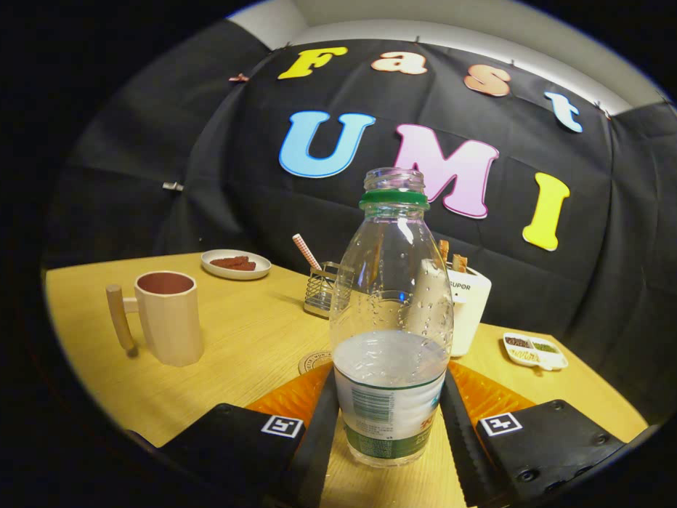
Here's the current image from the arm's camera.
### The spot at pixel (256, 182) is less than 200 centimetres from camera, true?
Yes.

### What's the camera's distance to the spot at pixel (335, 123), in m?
0.773

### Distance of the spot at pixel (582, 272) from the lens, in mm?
520

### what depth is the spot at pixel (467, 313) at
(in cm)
34.7

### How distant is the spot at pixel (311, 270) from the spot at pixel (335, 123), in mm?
667

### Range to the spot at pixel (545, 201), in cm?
55.9

